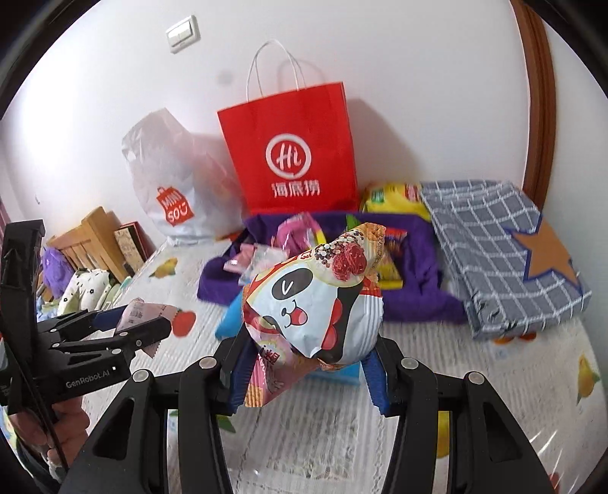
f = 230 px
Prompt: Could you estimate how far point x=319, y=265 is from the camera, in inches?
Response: ~3.5 inches

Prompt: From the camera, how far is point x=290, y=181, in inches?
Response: ~16.5 inches

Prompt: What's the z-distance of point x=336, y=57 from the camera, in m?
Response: ~0.334 metres

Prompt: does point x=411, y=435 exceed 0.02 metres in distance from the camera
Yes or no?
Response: Yes

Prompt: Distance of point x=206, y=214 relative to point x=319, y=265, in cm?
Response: ~43.7 centimetres

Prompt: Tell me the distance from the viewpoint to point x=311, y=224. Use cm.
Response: ~36.9 centimetres

